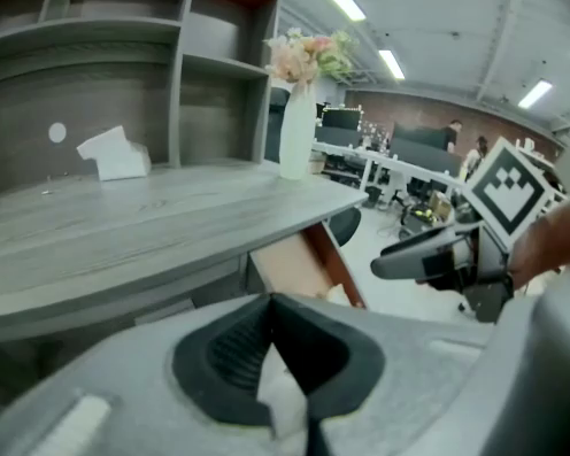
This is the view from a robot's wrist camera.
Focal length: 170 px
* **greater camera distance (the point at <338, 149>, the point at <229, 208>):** point at <338, 149>
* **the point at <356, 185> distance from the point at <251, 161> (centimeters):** 311
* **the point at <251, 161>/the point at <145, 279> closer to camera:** point at <145, 279>
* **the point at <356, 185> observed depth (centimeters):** 318
